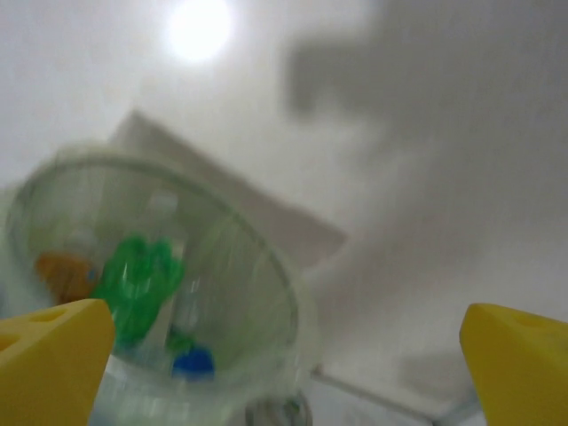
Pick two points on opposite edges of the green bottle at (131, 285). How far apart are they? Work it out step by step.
Real size ≈ 5.6 cm
Edge pixels: (104, 268), (162, 306)
Size in pixels = √((162 − 104)² + (306 − 268)²) = 69 px
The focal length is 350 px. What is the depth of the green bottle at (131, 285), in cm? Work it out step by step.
Distance = focal length × real size ÷ size in pixels = 350 × 5.6 ÷ 69 = 28.4 cm
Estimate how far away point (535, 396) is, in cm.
6.9
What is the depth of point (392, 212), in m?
0.545
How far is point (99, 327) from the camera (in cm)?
9.0
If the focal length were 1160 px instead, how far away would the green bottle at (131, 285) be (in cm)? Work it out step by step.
Distance = focal length × real size ÷ size in pixels = 1160 × 5.6 ÷ 69 = 94.1 cm
